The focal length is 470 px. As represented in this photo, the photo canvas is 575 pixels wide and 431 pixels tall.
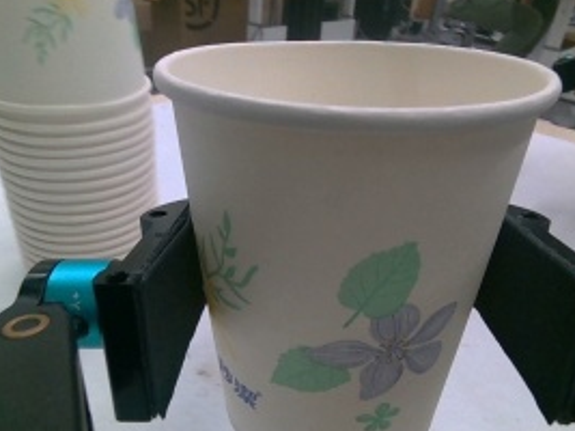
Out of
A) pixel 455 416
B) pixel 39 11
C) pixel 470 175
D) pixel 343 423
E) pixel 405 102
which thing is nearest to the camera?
pixel 470 175

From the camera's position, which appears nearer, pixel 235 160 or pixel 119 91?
pixel 235 160

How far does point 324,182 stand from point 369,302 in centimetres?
2.2

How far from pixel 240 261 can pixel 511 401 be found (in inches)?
7.35

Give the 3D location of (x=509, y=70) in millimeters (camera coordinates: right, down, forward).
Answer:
(42, -28, 88)

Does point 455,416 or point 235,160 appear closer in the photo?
point 235,160

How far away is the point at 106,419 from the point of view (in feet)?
0.60

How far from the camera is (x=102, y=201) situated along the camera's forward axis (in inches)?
8.65

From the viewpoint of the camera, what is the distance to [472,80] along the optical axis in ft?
0.32

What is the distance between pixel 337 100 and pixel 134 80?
0.13 metres

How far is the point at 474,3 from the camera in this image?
2774 millimetres

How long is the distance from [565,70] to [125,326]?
37.8 centimetres

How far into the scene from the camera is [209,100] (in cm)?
6.3

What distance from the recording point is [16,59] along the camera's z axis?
18.3cm

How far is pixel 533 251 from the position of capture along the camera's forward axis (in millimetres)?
79

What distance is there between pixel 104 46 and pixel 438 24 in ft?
14.54

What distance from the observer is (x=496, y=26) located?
2.76m

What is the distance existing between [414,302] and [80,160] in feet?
0.57

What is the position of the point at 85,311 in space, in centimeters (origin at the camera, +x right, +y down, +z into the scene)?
(-3.2, 1.5, 7.5)

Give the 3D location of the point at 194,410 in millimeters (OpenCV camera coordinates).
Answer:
(-38, 81, 192)

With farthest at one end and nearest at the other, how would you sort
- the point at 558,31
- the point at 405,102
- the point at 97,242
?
the point at 558,31 > the point at 97,242 > the point at 405,102

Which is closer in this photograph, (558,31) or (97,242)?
(97,242)

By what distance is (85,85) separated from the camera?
192mm
